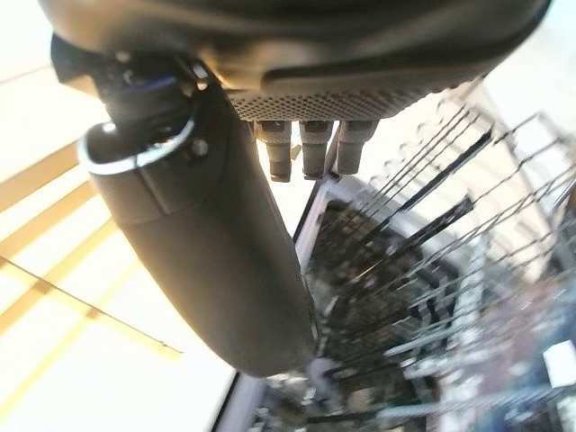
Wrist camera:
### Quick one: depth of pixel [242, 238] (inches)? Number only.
2.6

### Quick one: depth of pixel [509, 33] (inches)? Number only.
1.8

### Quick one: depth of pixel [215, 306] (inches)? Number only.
2.9

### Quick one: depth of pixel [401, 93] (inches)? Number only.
2.4

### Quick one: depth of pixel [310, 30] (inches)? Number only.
1.6

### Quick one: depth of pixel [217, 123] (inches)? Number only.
2.1

